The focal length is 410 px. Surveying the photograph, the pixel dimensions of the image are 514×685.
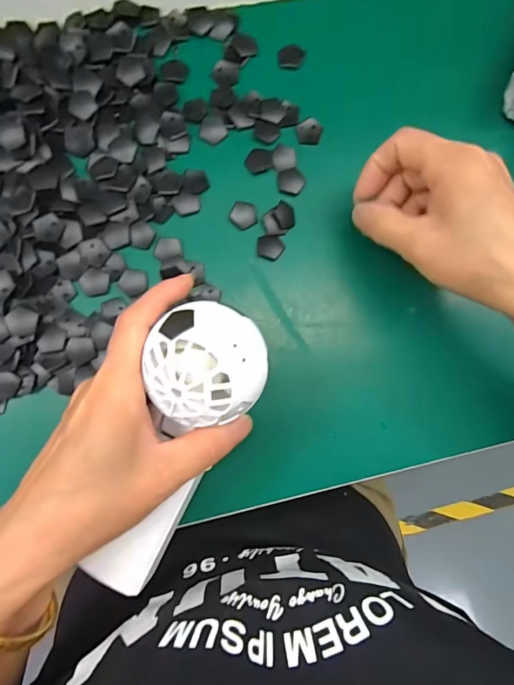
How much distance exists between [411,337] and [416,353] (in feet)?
0.036

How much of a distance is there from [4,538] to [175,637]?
0.086 meters

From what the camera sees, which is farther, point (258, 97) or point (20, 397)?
point (258, 97)

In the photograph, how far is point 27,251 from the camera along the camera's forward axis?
265 millimetres

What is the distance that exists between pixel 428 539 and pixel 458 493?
6.67 inches

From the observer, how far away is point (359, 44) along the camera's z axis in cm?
30.8

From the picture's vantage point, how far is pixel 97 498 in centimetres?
18.0

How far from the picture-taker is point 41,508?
0.593ft

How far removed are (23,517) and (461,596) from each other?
3.532 feet

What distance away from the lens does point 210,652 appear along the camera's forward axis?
0.540 ft

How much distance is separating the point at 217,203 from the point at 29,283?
133mm

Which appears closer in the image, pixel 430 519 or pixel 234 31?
pixel 234 31

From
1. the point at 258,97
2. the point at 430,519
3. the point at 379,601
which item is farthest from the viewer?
the point at 430,519

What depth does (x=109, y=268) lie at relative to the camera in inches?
10.78

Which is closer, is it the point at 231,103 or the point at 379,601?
the point at 379,601

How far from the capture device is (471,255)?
20.6cm

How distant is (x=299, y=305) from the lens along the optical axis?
283mm

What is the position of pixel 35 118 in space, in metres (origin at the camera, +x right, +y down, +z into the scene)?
(-0.144, -0.145, 0.267)

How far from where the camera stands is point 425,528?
1006 mm

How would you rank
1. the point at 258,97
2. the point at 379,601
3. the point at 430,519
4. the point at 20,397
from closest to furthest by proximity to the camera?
the point at 379,601, the point at 20,397, the point at 258,97, the point at 430,519

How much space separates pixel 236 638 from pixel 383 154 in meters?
0.255

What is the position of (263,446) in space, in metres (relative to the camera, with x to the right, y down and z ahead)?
(0.004, 0.069, 0.275)

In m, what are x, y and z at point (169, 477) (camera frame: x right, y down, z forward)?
(-0.042, 0.065, 0.197)
